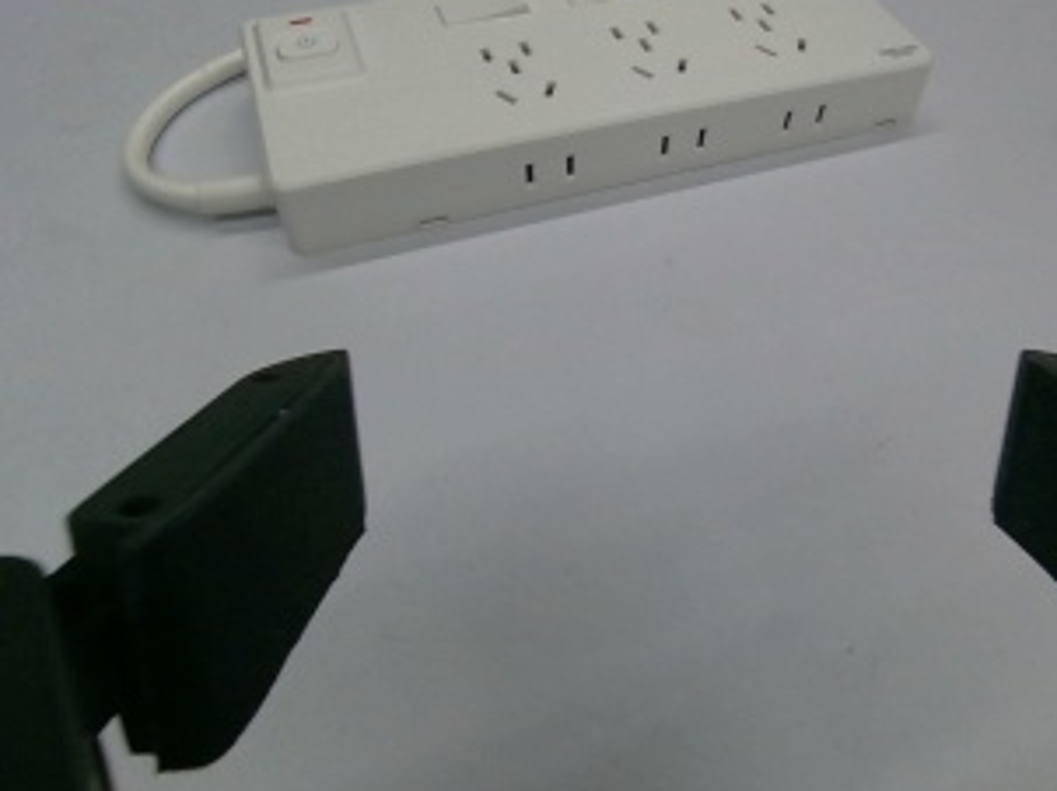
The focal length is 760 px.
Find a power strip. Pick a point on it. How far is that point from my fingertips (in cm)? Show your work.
Where the fingertips would meet: at (699, 425), depth ~ 11.2 cm
Power strip: at (474, 103), depth ~ 22.3 cm
Forward = object depth - fingertip depth = 22.3 - 11.2 = 11.1 cm
Right of the fingertips ~ -5.6 cm
Down from the fingertips ~ -8.8 cm
Straight-line distance = sqrt(forward**2 + right**2 + down**2) = sqrt(11.1**2 + (-5.6)**2 + (-8.8)**2) = 15.2 cm
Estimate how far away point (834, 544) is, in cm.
17.5
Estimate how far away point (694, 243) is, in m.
0.228
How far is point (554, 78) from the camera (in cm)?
23.2
